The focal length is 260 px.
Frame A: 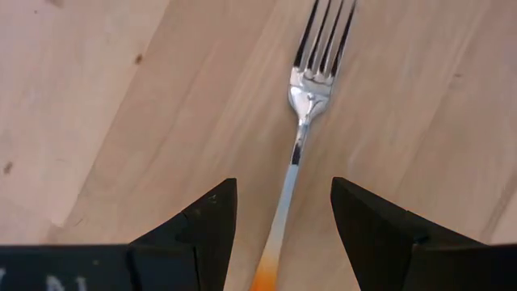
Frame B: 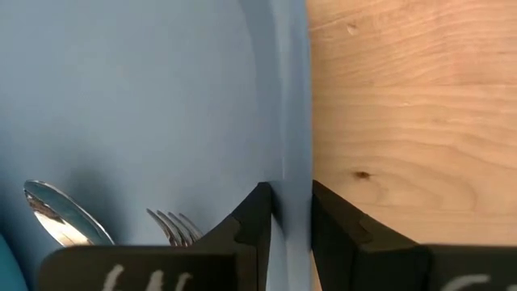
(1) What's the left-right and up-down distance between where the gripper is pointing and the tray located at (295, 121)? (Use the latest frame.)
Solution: Right by 0.1 in / up by 1.2 in
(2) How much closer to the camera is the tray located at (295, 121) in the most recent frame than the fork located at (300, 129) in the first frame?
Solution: 1.0 in
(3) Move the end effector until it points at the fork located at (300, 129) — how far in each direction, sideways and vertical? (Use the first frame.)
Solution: Right by 0.3 in / up by 0.9 in
